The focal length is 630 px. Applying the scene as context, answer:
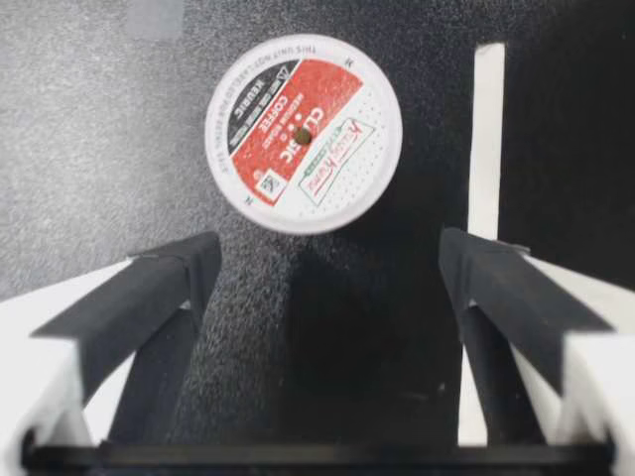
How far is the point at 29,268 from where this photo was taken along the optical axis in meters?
0.206

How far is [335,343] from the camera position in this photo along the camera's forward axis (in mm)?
200

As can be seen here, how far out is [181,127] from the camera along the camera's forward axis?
20.2 cm

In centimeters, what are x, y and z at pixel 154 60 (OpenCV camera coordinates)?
(-5.1, -6.0, 20.2)

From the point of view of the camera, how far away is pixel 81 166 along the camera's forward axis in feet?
0.670

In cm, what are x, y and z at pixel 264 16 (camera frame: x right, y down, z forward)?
(-1.6, -7.3, 20.0)

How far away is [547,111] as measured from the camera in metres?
0.195

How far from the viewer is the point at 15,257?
206 millimetres

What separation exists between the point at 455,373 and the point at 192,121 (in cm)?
11.5

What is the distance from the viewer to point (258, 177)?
162 millimetres

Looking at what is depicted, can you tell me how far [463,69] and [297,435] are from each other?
12.7cm

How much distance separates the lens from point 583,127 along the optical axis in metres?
0.194

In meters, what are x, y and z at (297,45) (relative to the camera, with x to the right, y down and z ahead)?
(-0.004, -0.051, 0.159)

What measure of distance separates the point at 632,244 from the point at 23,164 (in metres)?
0.195

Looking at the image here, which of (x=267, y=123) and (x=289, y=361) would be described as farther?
(x=289, y=361)

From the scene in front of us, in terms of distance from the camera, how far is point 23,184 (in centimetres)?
20.5

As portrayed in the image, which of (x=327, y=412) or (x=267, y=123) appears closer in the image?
(x=267, y=123)

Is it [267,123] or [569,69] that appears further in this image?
[569,69]

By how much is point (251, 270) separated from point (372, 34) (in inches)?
3.29

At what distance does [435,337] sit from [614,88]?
0.310 ft

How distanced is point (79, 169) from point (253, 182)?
0.074 meters
